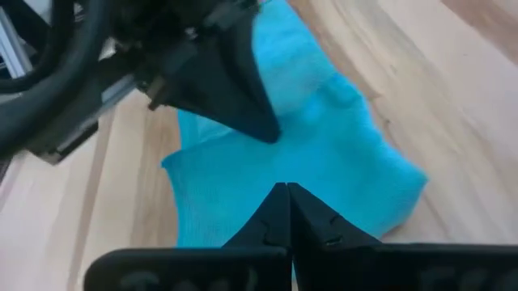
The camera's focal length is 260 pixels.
How far are the pincers' tips from the blue towel located at [332, 154]? Use a full sentence. -> From the fingertips, the distance to the blue towel located at [332, 154] comes to 3.2 inches.
